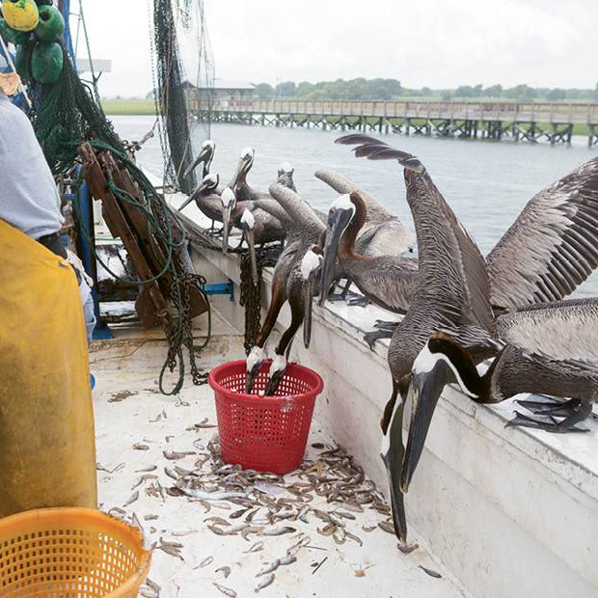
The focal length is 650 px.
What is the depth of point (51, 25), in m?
5.078
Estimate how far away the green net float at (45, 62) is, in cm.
530.9
